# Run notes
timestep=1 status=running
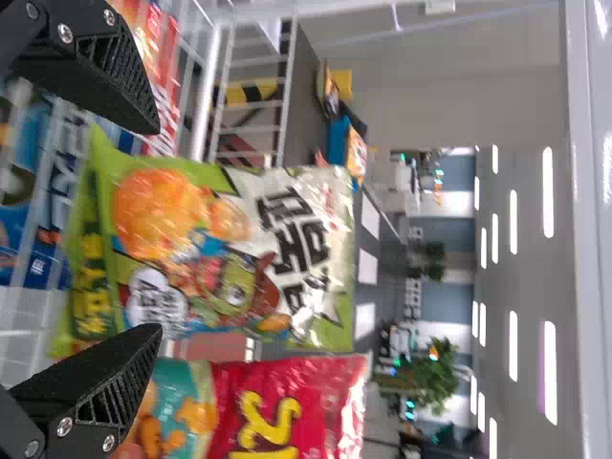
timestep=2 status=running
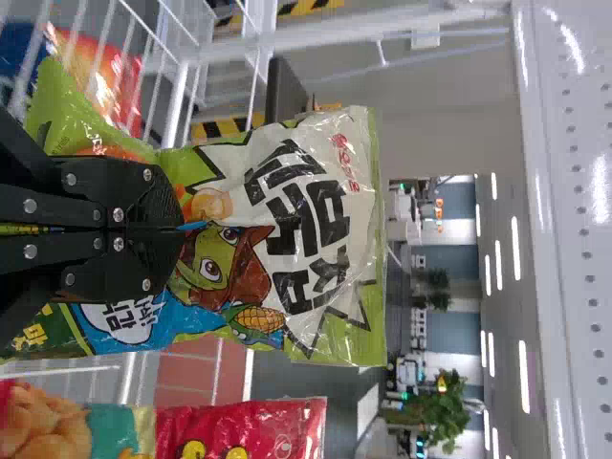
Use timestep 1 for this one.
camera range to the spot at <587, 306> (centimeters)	26
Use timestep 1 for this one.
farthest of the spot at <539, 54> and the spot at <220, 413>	spot at <539, 54>
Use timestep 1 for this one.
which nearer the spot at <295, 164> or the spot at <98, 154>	spot at <98, 154>
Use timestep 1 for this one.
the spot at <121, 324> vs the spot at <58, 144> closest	spot at <121, 324>
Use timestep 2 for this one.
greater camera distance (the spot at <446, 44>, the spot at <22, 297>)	spot at <446, 44>
